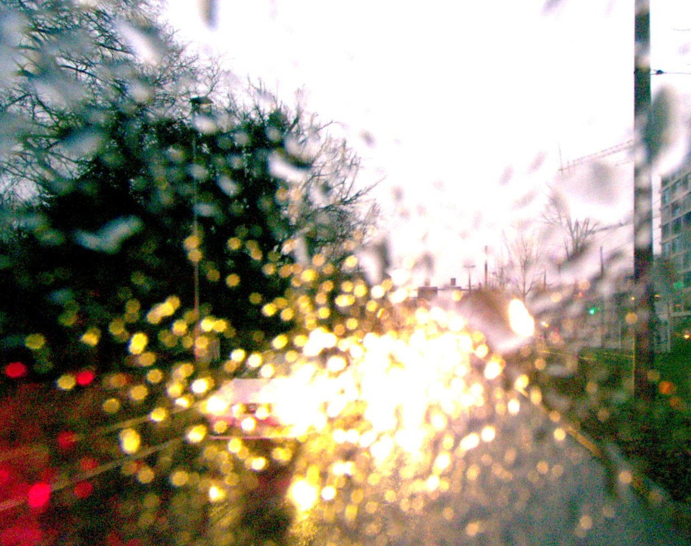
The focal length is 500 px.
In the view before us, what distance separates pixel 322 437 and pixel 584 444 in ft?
12.4

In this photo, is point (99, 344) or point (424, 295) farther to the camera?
point (424, 295)

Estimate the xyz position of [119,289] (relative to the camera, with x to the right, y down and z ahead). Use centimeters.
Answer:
(-525, 51, 1370)

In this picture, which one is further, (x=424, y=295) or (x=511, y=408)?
(x=424, y=295)

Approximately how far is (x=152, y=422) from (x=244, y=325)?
9.03 metres

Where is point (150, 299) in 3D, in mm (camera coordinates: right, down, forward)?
(-5193, 852, 15503)

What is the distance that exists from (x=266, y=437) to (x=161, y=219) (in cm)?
1001

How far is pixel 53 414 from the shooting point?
10107 millimetres

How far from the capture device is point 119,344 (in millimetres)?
14589

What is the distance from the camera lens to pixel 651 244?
24.3 feet

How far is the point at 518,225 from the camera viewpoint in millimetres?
22767

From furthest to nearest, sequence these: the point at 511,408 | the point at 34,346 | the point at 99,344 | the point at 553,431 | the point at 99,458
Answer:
the point at 99,344 > the point at 34,346 > the point at 99,458 > the point at 511,408 > the point at 553,431

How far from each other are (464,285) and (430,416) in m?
49.0

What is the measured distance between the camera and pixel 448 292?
5751 centimetres

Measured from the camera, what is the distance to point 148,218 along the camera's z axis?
1528 cm

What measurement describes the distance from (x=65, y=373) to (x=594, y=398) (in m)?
12.4

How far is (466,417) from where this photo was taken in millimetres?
9302

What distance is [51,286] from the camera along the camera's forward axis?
511 inches

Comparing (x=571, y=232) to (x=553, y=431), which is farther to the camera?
(x=571, y=232)

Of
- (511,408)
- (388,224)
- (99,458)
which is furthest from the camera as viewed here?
(388,224)

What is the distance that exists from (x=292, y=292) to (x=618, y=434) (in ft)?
78.7

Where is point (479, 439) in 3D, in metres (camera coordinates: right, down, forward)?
(2.13, 2.60, 7.30)

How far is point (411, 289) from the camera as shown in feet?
191
